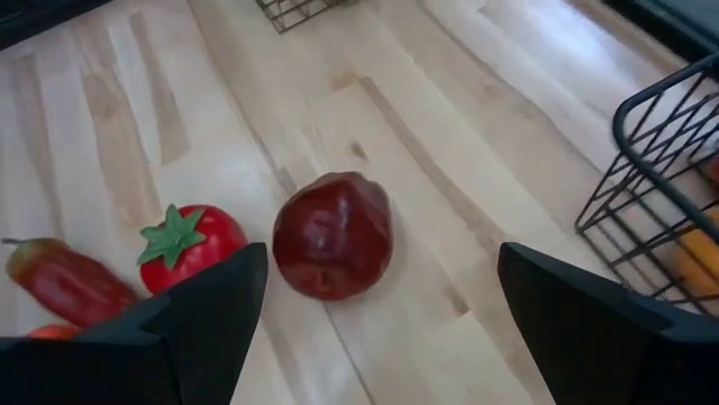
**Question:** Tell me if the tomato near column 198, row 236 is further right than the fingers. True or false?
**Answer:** False

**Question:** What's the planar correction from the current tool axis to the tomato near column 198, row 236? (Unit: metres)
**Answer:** Go 0.109 m left and 0.044 m down.

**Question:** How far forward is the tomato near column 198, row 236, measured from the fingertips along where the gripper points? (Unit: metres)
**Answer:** About 0.107 m along the axis.

